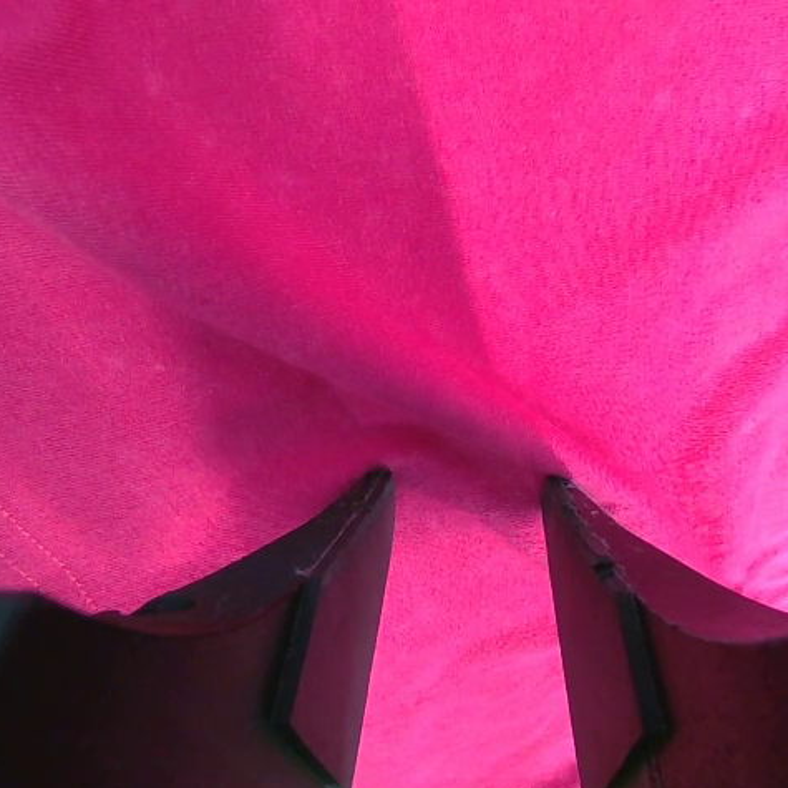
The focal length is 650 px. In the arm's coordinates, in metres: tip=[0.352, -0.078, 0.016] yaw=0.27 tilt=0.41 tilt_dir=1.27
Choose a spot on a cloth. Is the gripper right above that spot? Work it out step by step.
Cloth: at (662, 252)
Where the gripper would land: (460, 478)
Error right in the picture: about 0.041 m
Error up in the picture: about 0.052 m
Picture right, in the arm's axes = (cos(yaw), sin(yaw)) = (cos(0.27), sin(0.27)) = (0.964, 0.267)
Picture up, in the arm's axes = (-sin(yaw), cos(yaw)) = (-0.267, 0.964)
Move = error right * picture right + error up * picture up = 0.041 * (0.964, 0.267) + 0.052 * (-0.267, 0.964) = (0.026, 0.061) m
Goal = tip + move = (0.352, -0.078) + (0.026, 0.061) = (0.378, -0.017) m
Distance to move = sqrt(0.026^2 + 0.061^2) = 0.066 m
Lined up (within 0.02 m)? 0.066 >= 0.02, so no
